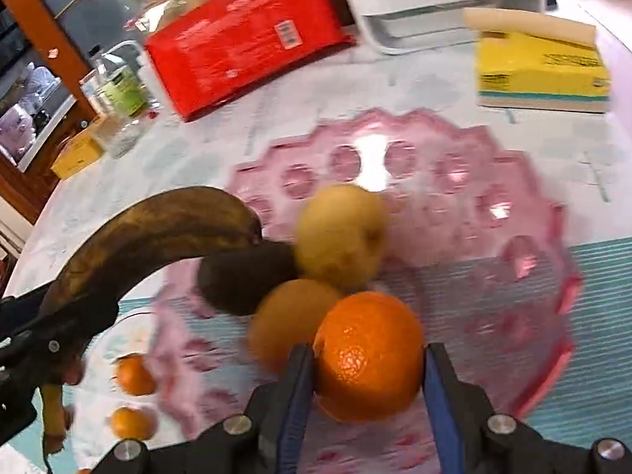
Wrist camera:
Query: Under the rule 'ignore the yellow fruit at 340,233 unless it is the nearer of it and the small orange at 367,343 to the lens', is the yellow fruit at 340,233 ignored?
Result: yes
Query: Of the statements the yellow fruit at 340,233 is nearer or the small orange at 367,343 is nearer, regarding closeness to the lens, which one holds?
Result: the small orange is nearer
